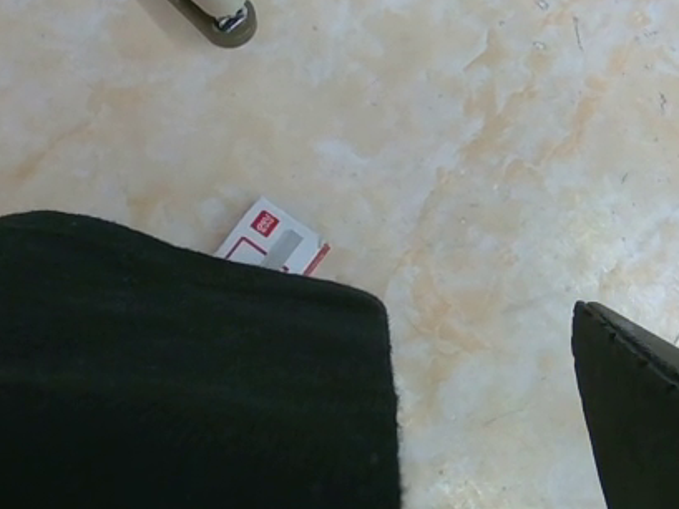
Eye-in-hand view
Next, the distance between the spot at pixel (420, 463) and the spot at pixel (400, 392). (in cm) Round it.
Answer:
3 centimeters.
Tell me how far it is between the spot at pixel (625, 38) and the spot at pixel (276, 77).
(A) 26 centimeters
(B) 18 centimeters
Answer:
B
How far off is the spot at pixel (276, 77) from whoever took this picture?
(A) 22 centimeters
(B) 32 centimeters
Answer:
B
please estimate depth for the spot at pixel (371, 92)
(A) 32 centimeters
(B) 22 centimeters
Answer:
A
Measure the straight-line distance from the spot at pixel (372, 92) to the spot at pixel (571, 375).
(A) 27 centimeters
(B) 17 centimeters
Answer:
B
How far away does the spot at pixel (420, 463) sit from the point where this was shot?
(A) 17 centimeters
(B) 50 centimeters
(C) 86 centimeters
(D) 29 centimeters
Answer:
D
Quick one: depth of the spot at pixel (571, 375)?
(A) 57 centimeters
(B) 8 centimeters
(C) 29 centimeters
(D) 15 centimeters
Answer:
C
